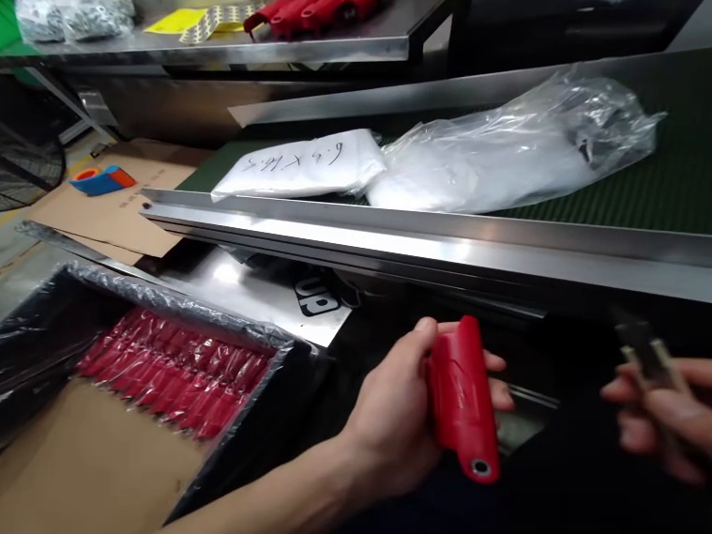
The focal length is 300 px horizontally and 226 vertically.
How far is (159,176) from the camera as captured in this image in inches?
32.70

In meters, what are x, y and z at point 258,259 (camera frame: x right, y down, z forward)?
(-0.225, -0.022, 0.685)

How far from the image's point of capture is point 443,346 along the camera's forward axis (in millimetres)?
207

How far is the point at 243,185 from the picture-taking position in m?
0.408

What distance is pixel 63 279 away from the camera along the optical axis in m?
0.500

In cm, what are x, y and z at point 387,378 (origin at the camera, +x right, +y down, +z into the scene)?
(1.8, 8.5, 16.5)

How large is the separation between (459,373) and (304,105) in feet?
2.209

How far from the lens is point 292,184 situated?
404mm

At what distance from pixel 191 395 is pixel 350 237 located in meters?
0.466

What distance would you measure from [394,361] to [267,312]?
474 millimetres

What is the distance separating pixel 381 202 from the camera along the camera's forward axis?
0.359 meters

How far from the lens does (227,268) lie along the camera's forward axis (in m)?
0.689

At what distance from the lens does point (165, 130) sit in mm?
876

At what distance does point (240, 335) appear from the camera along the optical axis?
1.243 feet

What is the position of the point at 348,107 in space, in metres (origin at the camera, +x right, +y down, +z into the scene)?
(-0.015, -0.381, 0.588)

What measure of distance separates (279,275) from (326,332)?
0.208 meters

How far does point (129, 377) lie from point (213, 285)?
11.33 inches

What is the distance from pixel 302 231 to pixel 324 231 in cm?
3.2
